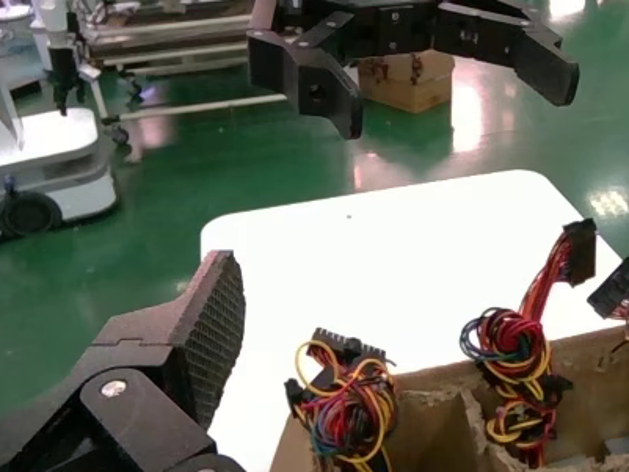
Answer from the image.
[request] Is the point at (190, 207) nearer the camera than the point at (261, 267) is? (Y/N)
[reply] N.
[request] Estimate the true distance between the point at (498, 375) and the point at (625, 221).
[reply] 1.78 m.
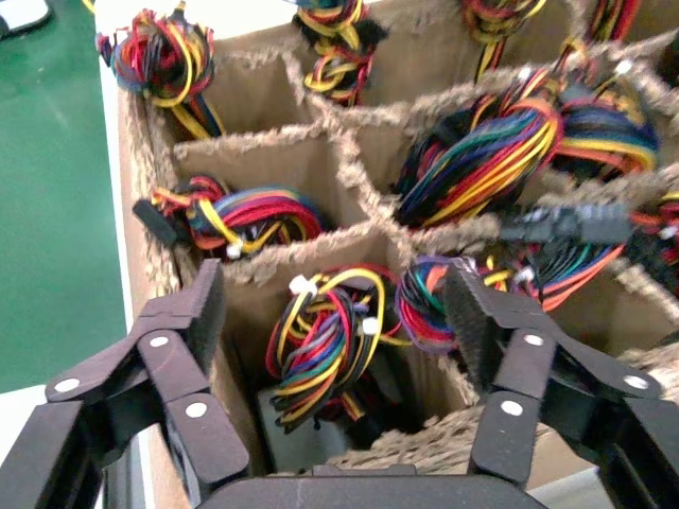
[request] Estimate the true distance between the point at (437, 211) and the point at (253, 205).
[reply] 0.09 m.
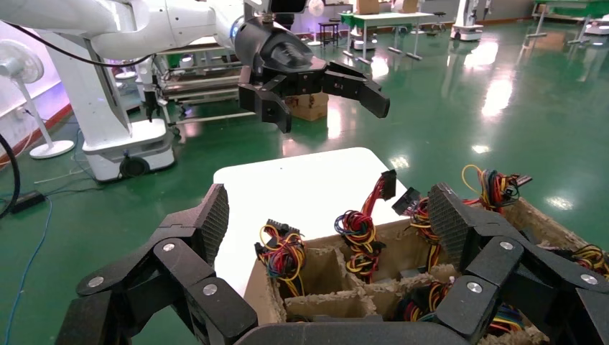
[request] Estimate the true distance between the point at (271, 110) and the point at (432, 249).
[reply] 0.30 m.
